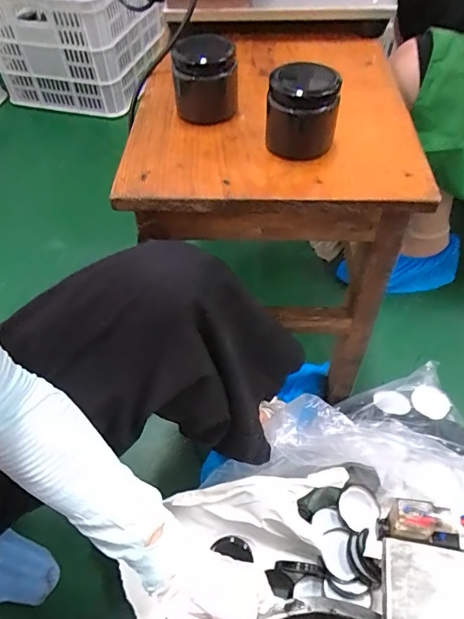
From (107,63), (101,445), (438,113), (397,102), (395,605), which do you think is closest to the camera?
(395,605)

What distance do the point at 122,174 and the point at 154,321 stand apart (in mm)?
152

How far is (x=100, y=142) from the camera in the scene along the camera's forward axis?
1.366 m

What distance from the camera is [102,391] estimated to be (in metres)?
0.394

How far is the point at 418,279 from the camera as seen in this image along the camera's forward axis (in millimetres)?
908

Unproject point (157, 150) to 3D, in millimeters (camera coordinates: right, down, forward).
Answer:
(-75, -159, 450)

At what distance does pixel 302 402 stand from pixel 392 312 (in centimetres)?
41.5

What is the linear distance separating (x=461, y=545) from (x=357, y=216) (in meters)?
0.294

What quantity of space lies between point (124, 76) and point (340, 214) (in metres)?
1.171

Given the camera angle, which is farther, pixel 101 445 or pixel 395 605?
pixel 101 445

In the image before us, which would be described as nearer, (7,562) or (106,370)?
(106,370)

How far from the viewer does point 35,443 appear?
0.357 m

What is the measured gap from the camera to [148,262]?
0.375 metres

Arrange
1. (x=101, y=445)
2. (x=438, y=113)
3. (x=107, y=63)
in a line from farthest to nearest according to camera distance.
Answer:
(x=107, y=63) > (x=438, y=113) > (x=101, y=445)

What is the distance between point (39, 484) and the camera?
0.359 metres

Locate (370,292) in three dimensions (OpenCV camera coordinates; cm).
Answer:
(16.4, -2.0, 53.3)

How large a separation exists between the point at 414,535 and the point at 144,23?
4.775 ft

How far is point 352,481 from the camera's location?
68.4 centimetres

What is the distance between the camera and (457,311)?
0.925 meters

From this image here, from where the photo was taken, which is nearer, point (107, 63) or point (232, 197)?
point (232, 197)

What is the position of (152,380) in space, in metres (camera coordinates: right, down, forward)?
(-0.069, 0.062, 0.393)

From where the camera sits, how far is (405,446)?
0.626 m

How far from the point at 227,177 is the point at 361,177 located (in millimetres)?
124
